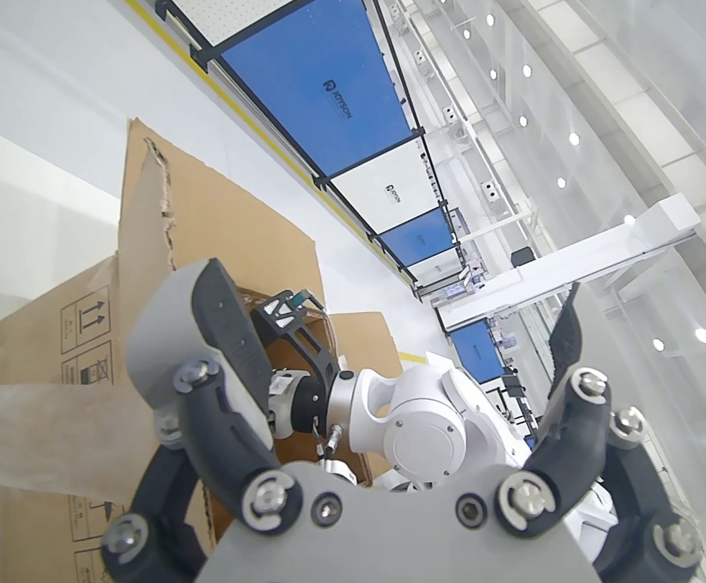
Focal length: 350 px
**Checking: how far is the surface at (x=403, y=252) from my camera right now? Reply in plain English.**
The distance from the camera to the surface at (x=403, y=252) is 481.5 centimeters.

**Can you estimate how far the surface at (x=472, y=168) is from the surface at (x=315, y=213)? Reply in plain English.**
Taking depth into account, the surface at (x=315, y=213) and the surface at (x=472, y=168) are 489.7 centimeters apart.

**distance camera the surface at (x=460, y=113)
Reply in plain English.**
The distance from the camera to the surface at (x=460, y=113) is 653.5 centimeters.

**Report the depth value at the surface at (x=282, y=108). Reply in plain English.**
In camera coordinates, the surface at (x=282, y=108) has a depth of 253.9 centimeters.

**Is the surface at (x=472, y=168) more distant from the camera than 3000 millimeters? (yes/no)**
Yes

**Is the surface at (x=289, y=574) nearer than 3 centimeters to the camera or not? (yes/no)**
No

